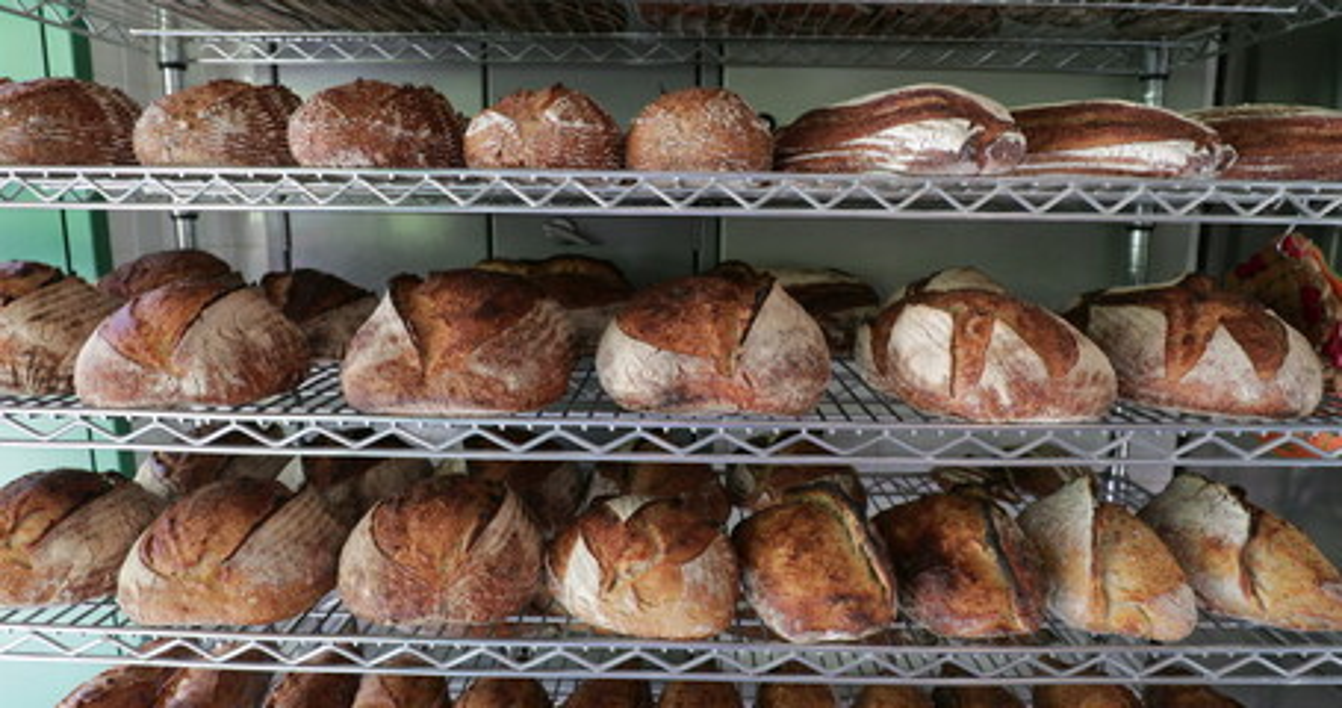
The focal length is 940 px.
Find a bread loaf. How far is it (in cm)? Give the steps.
Pixel: (983, 358)
Endpoints: (859, 334), (1116, 384)
Apparent size = sqrt((1116 - 859)^2 + (384 - 334)^2) = 262 px
Physical size ≈ 26.8 cm
Depth = focal length * physical size / apparent size = 940 * 26.8 / 262 = 96.2 cm
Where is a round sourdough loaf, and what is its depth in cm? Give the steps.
Pixel: (376, 128)
Endpoints: (290, 128), (461, 128)
Apparent size = 461 - 290 = 171 px
Physical size ≈ 17.2 cm
Depth = focal length * physical size / apparent size = 940 * 17.2 / 171 = 94.5 cm
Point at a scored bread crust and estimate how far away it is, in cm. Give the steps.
Pixel: (461, 346)
Endpoints: (346, 358), (570, 337)
Apparent size = sqrt((570 - 346)^2 + (358 - 337)^2) = 225 px
Physical size ≈ 23.3 cm
Depth = focal length * physical size / apparent size = 940 * 23.3 / 225 = 97.3 cm
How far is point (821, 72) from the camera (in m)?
1.304
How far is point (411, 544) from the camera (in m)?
0.980
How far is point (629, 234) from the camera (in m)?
1.337
